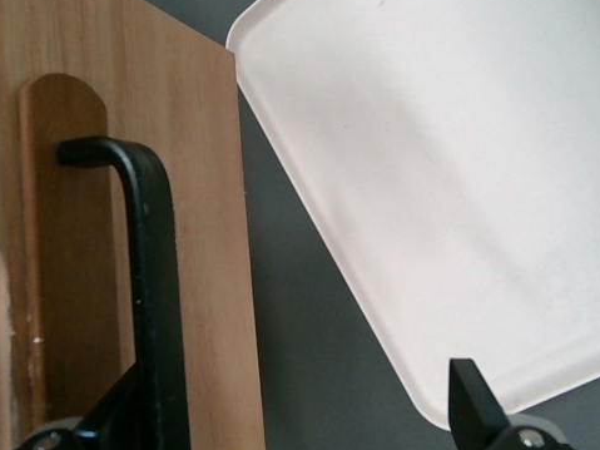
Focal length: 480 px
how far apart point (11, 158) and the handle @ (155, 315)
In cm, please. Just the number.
6.3
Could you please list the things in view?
There is a wooden object with a black handle, a white tray, a dark grey surface and parts of a black gripper.
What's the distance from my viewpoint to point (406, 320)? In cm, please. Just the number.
37.5
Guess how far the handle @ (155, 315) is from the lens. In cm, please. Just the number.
12.8
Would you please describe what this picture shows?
A wooden object with a black handle sits to the left of a pale, round-cornered tray on a dark grey surface, with the tips of a black gripper at the bottom edge.
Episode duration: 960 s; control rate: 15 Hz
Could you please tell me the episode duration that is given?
The episode duration is 960 s.
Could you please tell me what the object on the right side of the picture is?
A white tray
